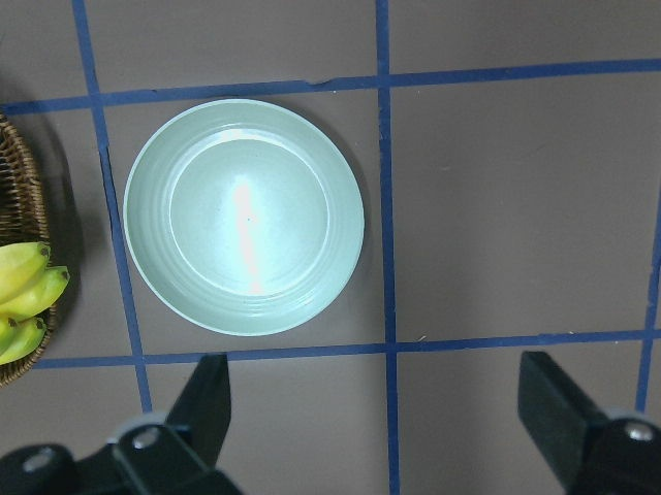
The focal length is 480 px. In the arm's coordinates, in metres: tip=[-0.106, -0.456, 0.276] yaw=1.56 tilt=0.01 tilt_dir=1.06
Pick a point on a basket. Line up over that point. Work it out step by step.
Basket: at (11, 154)
Going straight down, the gripper lands at: (356, 229)
Error right in the picture: about -0.284 m
Error up in the picture: about 0.068 m
Picture right, in the arm's axes = (cos(yaw), sin(yaw)) = (cos(1.56), sin(1.56)) = (0.011, 1.000)
Picture up, in the arm's axes = (-sin(yaw), cos(yaw)) = (-1.000, 0.011)
Move = error right * picture right + error up * picture up = -0.284 * (0.011, 1.000) + 0.068 * (-1.000, 0.011) = (-0.071, -0.283) m
New position = tip + move = (-0.106, -0.456) + (-0.071, -0.283) = (-0.177, -0.739) m
Length of the move = sqrt((-0.071)^2 + (-0.283)^2) = 0.292 m
Lined up to begin with (within 0.02 m)? 0.292 >= 0.02, so no
